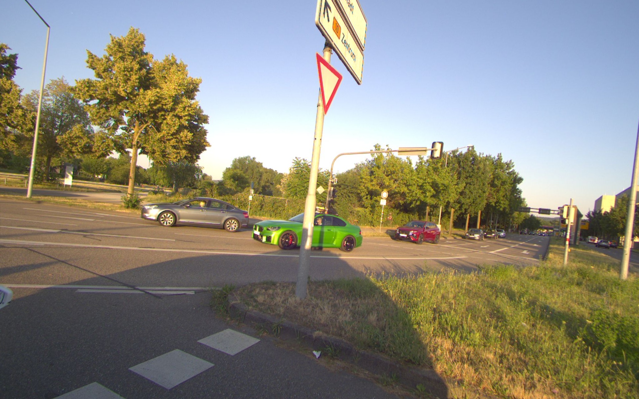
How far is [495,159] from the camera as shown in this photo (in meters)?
57.2

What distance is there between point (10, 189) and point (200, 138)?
15081 mm

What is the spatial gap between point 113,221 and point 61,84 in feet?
71.3

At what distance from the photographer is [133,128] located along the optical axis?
2177 cm

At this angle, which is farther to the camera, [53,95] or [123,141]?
[53,95]

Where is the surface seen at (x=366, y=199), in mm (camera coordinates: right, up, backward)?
(4764, 851, -34453)

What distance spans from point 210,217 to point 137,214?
592 centimetres

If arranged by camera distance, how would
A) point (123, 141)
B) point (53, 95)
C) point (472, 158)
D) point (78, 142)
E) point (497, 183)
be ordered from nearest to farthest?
1. point (78, 142)
2. point (123, 141)
3. point (53, 95)
4. point (472, 158)
5. point (497, 183)

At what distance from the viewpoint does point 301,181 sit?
32561mm

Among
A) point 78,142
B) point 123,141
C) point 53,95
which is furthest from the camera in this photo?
point 53,95

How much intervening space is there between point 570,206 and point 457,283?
1387 cm

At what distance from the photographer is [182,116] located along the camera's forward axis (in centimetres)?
1874

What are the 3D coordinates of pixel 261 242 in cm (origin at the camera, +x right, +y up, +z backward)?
(-234, -131, -1295)

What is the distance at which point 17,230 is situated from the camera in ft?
28.3

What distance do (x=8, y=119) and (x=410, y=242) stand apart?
26.4 meters

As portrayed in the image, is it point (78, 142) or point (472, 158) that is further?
point (472, 158)

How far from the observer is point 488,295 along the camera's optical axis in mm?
6520

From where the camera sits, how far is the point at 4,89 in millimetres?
19596

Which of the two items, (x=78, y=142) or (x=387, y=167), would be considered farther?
(x=387, y=167)

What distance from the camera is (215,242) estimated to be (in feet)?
37.1

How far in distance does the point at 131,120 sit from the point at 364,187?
23693mm

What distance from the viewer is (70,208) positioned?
17.6 m

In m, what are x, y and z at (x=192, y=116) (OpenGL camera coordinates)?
(-7.69, 5.31, -19.66)
